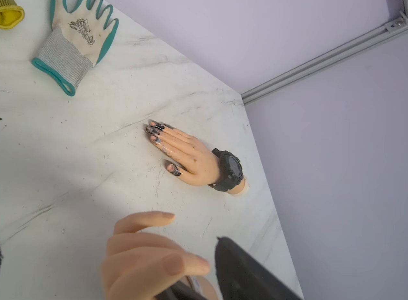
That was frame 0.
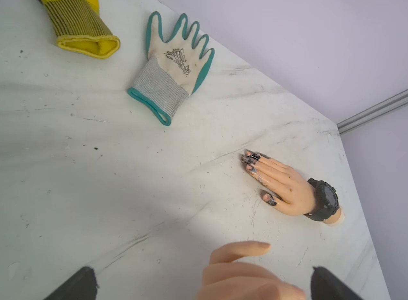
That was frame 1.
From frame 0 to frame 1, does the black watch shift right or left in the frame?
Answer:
right
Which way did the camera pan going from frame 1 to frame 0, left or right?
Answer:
right
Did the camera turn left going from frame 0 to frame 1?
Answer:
yes
